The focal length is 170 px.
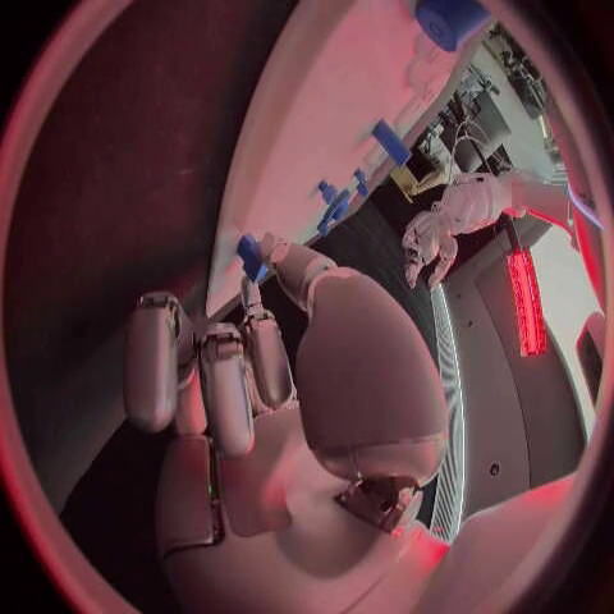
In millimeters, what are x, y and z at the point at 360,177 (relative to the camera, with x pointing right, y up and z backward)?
(85, 154, -219)

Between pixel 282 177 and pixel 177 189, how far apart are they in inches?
2.22

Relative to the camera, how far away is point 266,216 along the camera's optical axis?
114mm

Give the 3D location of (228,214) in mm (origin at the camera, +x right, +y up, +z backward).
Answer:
(-41, 41, -84)

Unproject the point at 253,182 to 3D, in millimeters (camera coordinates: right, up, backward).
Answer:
(-24, 49, -74)

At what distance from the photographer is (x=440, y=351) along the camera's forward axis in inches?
72.68

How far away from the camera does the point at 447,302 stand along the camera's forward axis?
236.5cm

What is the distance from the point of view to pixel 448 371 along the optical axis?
1555mm

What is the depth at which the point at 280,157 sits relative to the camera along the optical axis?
7.2cm

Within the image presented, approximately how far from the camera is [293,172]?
0.302 ft

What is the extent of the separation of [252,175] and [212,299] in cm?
11.3

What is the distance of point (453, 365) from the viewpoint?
1.56m

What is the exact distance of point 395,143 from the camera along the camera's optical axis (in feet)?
0.36

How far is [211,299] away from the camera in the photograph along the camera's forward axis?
15.1cm
